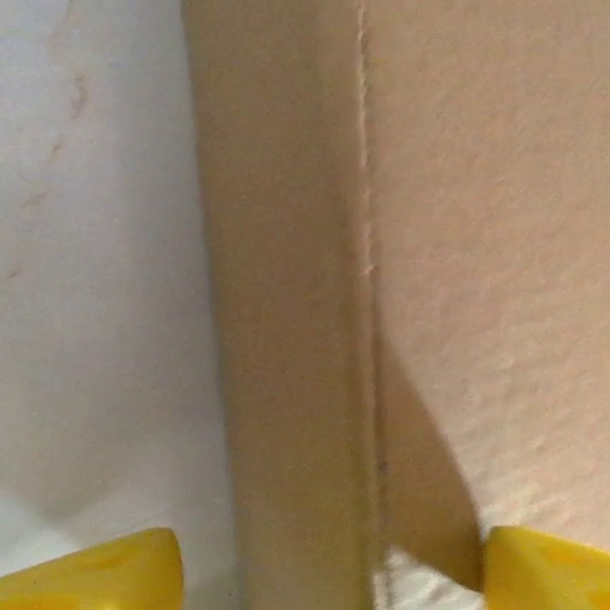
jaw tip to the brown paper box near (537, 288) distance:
0.056 m
